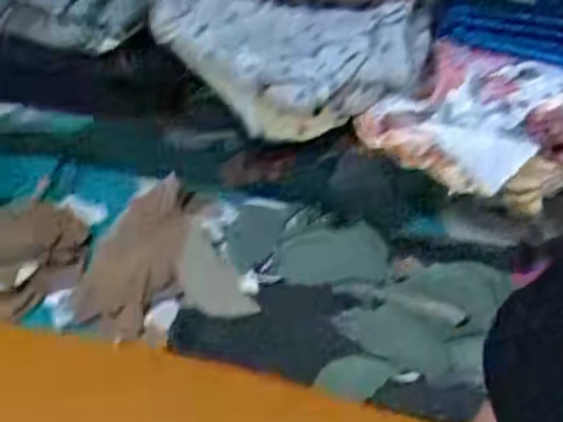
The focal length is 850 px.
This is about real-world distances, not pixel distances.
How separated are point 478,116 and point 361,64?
97 mm

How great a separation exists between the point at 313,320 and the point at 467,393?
167mm

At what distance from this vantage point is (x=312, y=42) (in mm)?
620

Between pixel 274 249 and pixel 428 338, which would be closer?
pixel 428 338

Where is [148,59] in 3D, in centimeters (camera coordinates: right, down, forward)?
(-10.6, -12.1, 67.0)

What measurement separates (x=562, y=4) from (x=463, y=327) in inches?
13.89

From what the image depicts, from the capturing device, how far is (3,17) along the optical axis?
2.231 ft

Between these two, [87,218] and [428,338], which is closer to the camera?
[428,338]

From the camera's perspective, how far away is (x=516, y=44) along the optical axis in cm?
61.7

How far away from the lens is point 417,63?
0.637 meters

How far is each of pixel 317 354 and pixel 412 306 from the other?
109 millimetres

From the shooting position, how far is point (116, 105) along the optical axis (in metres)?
0.719

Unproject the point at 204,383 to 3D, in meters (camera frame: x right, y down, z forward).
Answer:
(-0.067, 0.150, 0.747)

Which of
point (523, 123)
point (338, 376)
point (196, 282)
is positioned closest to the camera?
point (523, 123)

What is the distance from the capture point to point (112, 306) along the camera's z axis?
893mm

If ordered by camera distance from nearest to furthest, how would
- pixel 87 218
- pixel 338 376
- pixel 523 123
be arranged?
pixel 523 123 < pixel 338 376 < pixel 87 218

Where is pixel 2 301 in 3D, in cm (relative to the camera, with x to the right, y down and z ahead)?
(-29.4, 9.5, 89.1)

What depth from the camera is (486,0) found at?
2.045ft

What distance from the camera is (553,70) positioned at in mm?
613

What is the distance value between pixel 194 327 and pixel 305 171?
24.7 cm

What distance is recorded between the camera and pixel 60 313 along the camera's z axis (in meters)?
0.884

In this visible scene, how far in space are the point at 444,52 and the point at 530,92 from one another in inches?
2.69

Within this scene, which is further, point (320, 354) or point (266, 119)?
point (320, 354)
